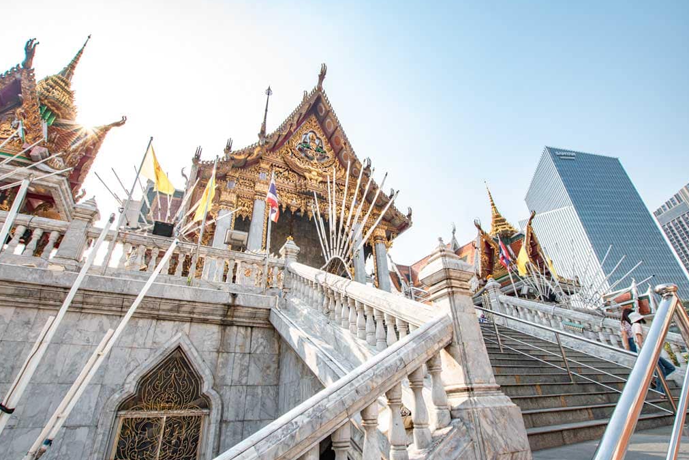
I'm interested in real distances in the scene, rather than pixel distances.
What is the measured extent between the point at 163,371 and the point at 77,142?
44.0ft

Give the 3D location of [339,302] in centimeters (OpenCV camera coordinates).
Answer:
(-8, 104, 476)

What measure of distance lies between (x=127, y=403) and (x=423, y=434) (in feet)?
13.8

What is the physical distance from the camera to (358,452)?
2.82m

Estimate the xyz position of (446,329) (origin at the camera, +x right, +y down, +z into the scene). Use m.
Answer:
(0.87, 0.85, 2.85)

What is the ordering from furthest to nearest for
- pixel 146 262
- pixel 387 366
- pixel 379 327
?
pixel 146 262
pixel 379 327
pixel 387 366

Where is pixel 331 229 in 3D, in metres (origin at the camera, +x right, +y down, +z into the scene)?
(-0.34, -0.01, 8.65)

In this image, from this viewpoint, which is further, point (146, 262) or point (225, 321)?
point (146, 262)

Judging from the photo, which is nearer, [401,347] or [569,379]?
[401,347]

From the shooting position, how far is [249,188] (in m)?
12.3

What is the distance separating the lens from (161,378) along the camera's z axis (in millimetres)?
4773

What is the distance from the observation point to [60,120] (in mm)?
14024

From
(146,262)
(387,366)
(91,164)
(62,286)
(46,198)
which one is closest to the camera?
(387,366)

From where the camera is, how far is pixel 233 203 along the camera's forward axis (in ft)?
38.4

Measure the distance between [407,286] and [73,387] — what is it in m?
14.9

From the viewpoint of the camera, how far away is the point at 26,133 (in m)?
11.3

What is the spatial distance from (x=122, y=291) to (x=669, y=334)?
1199 centimetres

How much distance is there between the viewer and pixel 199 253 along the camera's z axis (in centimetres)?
625

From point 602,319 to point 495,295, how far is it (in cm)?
296

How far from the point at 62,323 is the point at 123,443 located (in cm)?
180

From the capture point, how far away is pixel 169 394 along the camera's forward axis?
187 inches

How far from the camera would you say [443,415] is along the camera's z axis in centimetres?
255

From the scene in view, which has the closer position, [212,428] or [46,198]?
[212,428]
